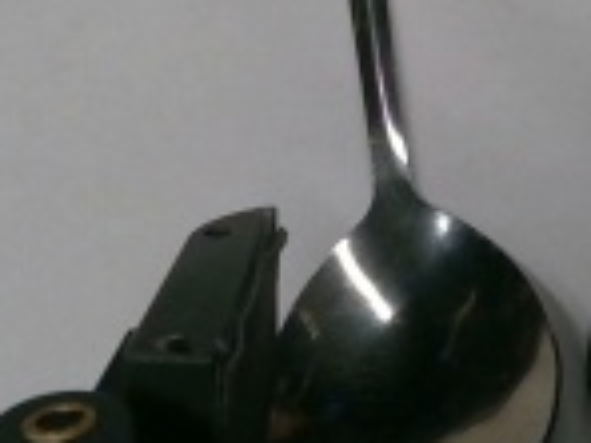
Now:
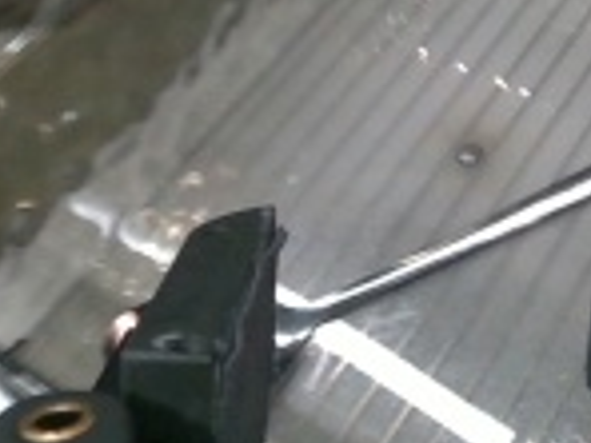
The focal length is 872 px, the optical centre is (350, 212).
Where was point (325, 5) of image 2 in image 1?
out of view
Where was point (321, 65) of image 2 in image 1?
out of view
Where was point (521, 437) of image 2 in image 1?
out of view
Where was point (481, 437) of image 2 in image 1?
out of view
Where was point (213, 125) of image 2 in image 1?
out of view
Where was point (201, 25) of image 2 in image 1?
out of view
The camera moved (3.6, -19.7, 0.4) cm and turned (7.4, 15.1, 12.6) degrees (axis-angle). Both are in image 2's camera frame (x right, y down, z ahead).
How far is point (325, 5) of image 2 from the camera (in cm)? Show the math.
Match in image 1: out of view, so can't triangulate
Estimated depth: about 29.7 cm
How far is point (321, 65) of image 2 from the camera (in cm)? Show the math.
Match in image 1: out of view, so can't triangulate
Estimated depth: about 28.3 cm
